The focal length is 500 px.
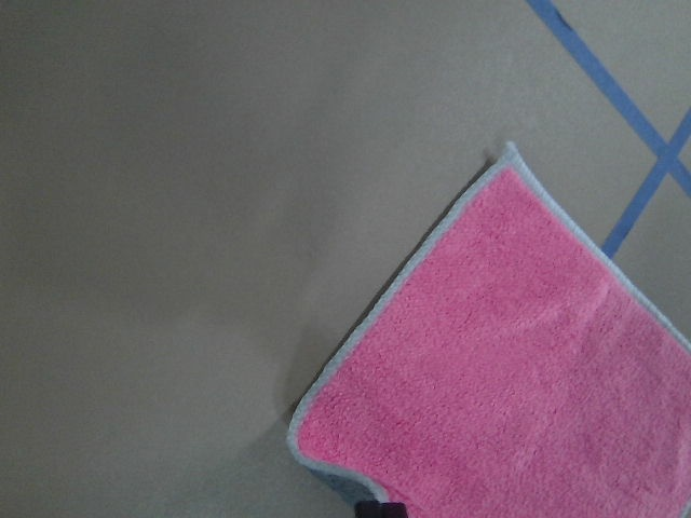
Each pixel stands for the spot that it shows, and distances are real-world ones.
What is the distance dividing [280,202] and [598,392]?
19.9 centimetres

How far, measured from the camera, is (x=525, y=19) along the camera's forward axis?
0.24 metres

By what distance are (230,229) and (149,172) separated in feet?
0.12

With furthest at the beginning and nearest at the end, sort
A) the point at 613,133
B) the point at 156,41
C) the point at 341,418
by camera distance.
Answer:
the point at 613,133 > the point at 341,418 > the point at 156,41

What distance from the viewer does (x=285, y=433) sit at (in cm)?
22.2

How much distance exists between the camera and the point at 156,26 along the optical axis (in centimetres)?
19.3

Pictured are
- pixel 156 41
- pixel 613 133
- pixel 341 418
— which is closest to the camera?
pixel 156 41

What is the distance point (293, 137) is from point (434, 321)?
0.348ft

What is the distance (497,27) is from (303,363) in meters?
0.18

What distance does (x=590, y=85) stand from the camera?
255mm

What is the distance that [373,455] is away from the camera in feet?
0.75

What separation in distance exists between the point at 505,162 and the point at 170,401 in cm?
18.7

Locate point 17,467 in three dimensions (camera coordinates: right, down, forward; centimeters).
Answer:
(-12.6, 8.0, 19.2)

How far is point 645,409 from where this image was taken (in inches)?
11.20

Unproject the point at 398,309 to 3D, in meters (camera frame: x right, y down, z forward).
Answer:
(0.025, 0.022, 0.232)

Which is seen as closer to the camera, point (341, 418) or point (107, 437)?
point (107, 437)

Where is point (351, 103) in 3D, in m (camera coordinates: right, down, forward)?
(0.003, -0.069, 0.219)

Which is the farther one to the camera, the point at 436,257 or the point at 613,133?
the point at 613,133

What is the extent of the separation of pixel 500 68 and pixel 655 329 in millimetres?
171

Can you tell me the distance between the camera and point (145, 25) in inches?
7.55

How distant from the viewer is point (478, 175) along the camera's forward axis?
0.793 ft

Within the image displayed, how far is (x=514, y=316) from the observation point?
0.25m

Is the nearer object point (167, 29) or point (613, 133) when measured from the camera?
point (167, 29)
